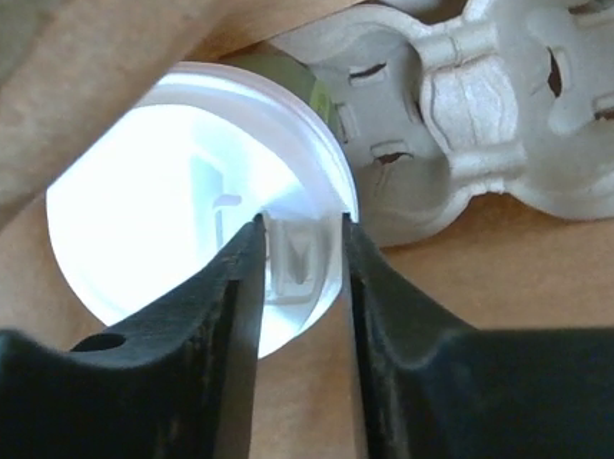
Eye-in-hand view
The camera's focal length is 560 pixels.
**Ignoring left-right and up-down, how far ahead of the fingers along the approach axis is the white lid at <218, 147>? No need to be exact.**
approximately 13 mm

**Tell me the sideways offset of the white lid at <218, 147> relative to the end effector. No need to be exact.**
left 21 mm

